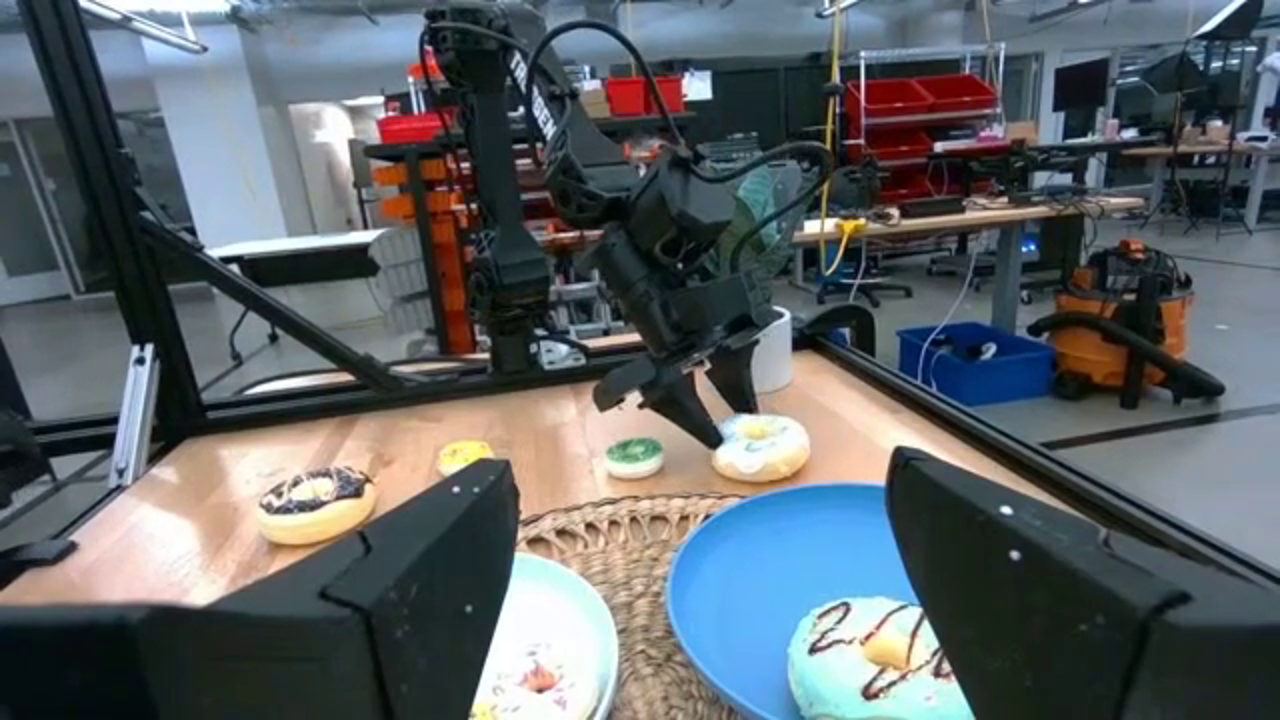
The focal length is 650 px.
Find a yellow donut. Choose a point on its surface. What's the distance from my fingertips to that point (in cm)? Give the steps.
Where the fingertips would meet: pixel (707, 474), depth ≈ 10.9 cm
Yellow donut: pixel (763, 453), depth ≈ 49.1 cm
Ahead = object depth − fingertip depth = 49.1 − 10.9 = 38.2 cm
Right of the fingertips ≈ 7.9 cm
Down from the fingertips ≈ 4.9 cm
Straight-line distance = √(ahead² + right² + down²) = √(38.2² + 7.9² + 4.9²) = 39.3 cm
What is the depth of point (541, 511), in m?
0.477
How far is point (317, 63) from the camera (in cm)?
431.4
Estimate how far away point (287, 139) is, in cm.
438.1
